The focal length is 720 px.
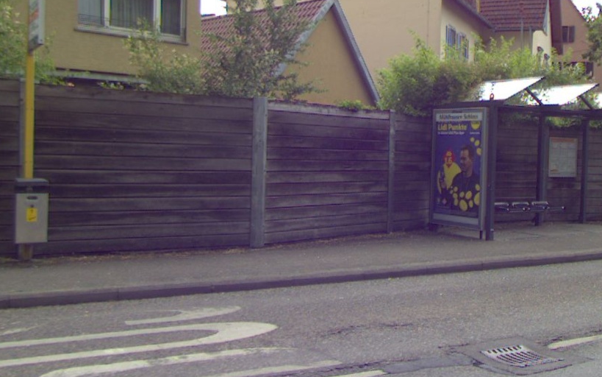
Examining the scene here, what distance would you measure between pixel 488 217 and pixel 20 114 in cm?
935

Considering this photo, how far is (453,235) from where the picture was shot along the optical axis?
11709 millimetres

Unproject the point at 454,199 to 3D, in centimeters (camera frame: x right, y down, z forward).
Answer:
(272, 20, 1263)

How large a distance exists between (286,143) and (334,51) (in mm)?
12616

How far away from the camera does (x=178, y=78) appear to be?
10.4 m

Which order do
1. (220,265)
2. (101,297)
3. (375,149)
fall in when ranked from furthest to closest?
(375,149)
(220,265)
(101,297)

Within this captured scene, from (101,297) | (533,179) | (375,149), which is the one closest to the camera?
(101,297)

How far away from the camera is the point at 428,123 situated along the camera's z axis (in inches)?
516

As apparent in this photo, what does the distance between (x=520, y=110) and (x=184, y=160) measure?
797 centimetres

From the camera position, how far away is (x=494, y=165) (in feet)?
48.5

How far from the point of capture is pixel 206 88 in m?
9.92

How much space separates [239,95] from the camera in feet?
33.5

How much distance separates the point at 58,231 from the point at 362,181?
5.02 meters

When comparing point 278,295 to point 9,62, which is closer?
point 278,295

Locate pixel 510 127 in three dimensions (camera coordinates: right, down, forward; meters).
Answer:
(4.44, -1.23, 15.02)

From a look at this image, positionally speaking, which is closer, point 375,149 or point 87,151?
point 87,151

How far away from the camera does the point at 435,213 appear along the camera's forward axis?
42.5 feet

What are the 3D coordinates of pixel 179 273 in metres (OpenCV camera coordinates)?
(-1.31, 0.89, 8.06)

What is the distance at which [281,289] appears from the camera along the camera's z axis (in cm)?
801

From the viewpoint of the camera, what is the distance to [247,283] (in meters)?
8.15

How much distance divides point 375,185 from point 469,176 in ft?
5.25

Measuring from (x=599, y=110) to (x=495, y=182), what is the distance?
295 cm

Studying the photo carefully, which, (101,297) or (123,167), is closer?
(101,297)
